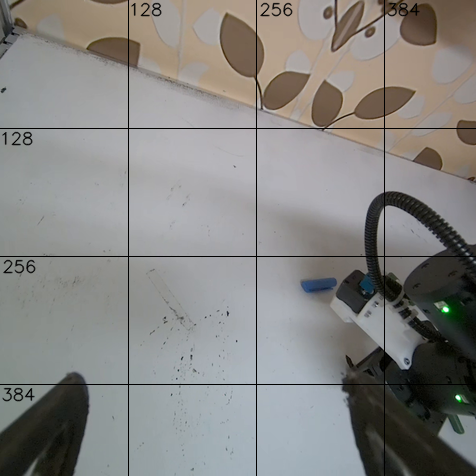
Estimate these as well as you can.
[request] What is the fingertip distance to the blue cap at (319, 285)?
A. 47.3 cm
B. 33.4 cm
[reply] B
